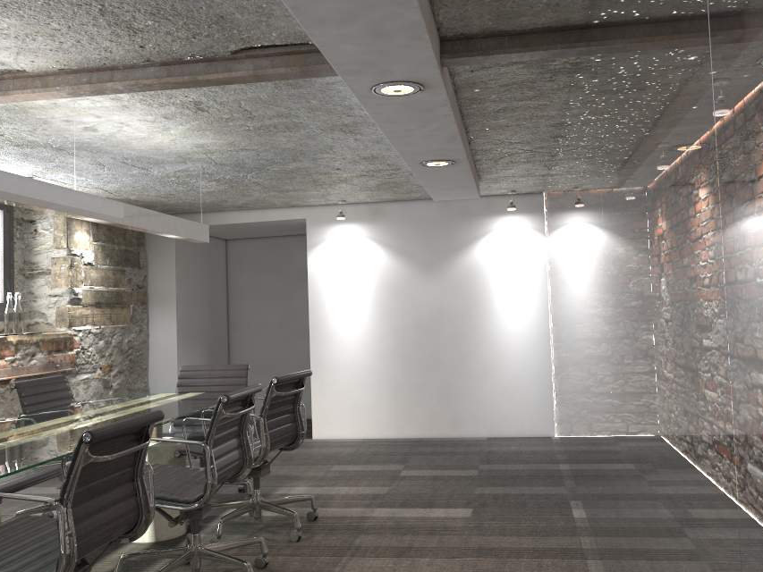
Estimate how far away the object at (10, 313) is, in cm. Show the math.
Endpoints: (9, 292), (9, 334)
True size ≈ 29.9 cm
Size in the image = 334 − 292 = 42 px
Focal length ≈ 790 px
Distance from the camera = focal length × true size / size in the image = 790 × 29.9 / 42 = 562.4 cm
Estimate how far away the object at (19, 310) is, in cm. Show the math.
Endpoints: (18, 292), (19, 334)
True size ≈ 30.2 cm
Size in the image = √((19 − 18)² + (334 − 292)²) = 42 px
Distance from the camera = focal length × true size / size in the image = 790 × 30.2 / 42 = 568.0 cm
